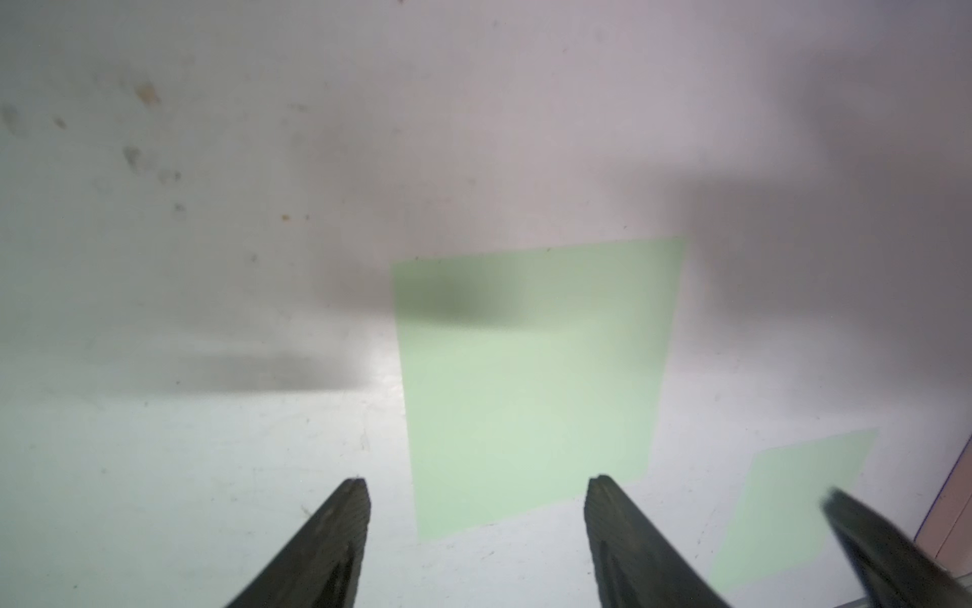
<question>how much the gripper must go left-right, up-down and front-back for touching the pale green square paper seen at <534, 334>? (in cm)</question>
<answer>2.1 centimetres right, 1.7 centimetres up and 5.0 centimetres forward to reach the pale green square paper seen at <534, 334>.</answer>
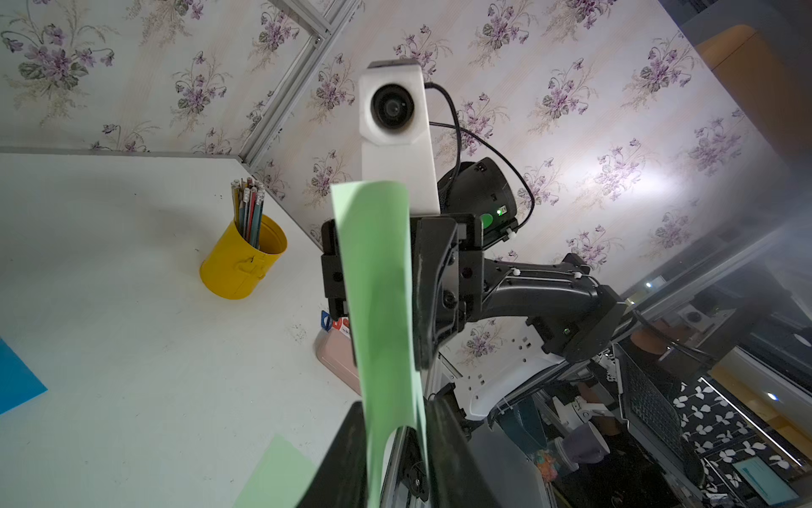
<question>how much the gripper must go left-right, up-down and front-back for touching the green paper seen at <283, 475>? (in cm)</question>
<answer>15.6 centimetres left, 33.0 centimetres down and 14.7 centimetres forward to reach the green paper seen at <283, 475>.</answer>
